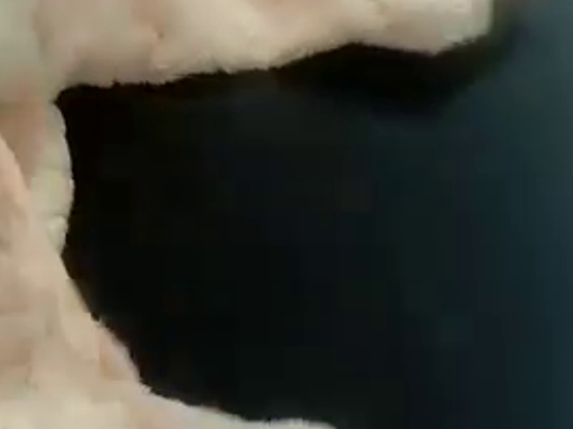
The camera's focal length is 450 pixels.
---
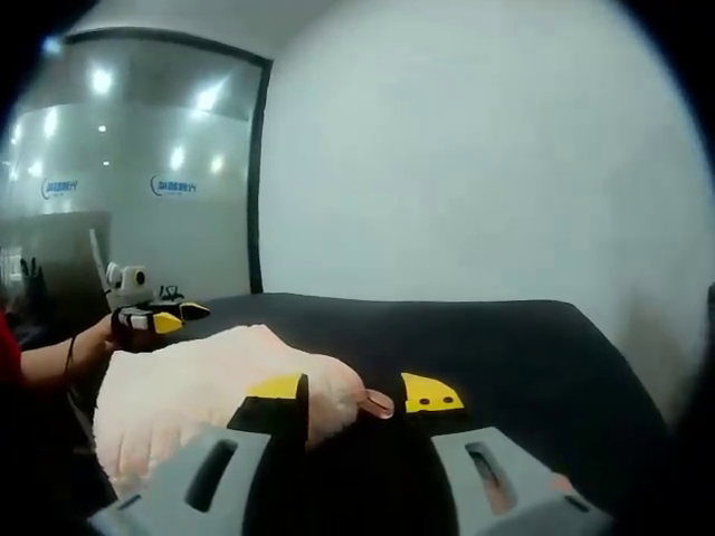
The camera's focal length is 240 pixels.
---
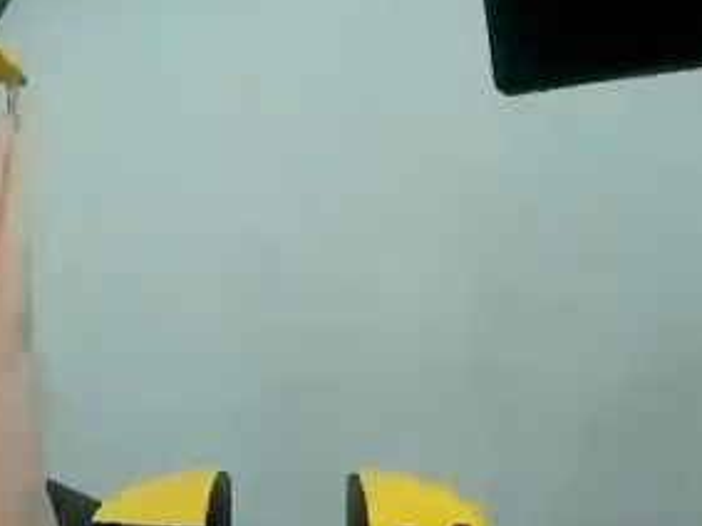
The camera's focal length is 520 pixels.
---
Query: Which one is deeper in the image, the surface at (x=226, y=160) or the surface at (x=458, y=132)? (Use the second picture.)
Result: the surface at (x=226, y=160)
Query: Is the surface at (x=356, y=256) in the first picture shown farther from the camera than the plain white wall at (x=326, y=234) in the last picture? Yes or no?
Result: no
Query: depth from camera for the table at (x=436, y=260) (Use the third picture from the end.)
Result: 194 mm
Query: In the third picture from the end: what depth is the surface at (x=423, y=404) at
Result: 169 mm
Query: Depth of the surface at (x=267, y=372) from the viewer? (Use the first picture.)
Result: 145 mm
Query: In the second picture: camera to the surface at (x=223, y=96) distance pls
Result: 949 mm
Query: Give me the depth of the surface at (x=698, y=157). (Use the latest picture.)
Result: 701 mm
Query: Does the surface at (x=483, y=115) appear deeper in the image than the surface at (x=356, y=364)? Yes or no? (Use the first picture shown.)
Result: yes
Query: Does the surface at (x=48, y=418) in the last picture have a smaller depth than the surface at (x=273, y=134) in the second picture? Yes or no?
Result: yes
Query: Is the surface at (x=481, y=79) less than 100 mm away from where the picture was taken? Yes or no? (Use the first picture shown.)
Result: no
